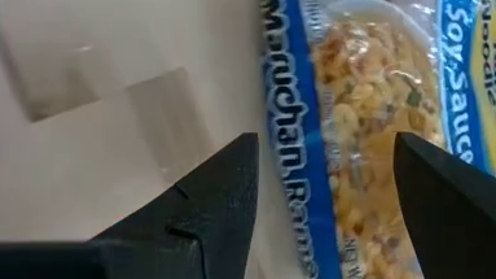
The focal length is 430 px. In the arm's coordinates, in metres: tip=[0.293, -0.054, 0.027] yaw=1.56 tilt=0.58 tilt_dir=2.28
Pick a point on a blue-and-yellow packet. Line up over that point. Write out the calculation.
Blue-and-yellow packet: at (383, 99)
Going straight down, the gripper lands at: (309, 148)
Error right in the picture ≈ 0.022 m
Error up in the picture ≈ 0.014 m
Picture right, in the arm's axes = (cos(yaw), sin(yaw)) = (cos(1.56), sin(1.56)) = (0.011, 1.000)
Picture up, in the arm's axes = (-sin(yaw), cos(yaw)) = (-1.000, 0.011)
Move = error right * picture right + error up * picture up = 0.022 * (0.011, 1.000) + 0.014 * (-1.000, 0.011) = (-0.014, 0.022) m
New position = tip + move = (0.293, -0.054) + (-0.014, 0.022) = (0.279, -0.032) m
Length of the move = sqrt((-0.014)^2 + 0.022^2) = 0.026 m
Lined up to begin with (within 0.02 m)? 0.026 >= 0.02, so no
